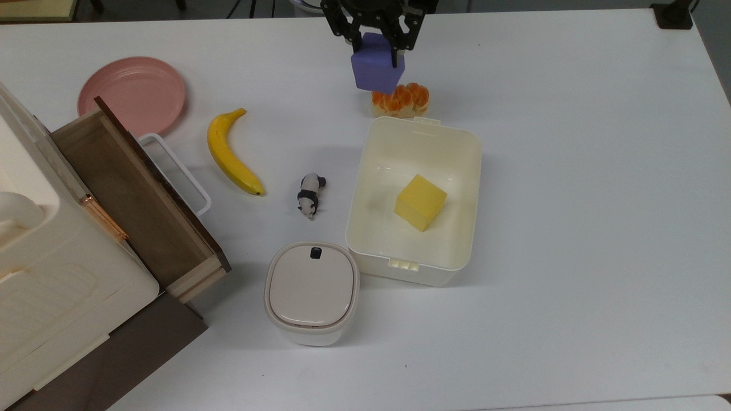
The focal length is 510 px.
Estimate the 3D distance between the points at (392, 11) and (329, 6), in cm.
8.7
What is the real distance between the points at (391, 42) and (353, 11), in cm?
6.7
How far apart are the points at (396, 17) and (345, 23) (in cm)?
9.2
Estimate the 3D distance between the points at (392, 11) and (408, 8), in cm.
2.1
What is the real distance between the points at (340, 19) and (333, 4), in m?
0.04
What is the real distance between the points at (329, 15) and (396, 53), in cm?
10.4
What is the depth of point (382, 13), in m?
0.65
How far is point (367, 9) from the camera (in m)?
0.62
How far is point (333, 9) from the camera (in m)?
0.68
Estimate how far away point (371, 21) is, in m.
0.67
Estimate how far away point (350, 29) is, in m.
0.69
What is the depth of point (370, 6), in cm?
61.6
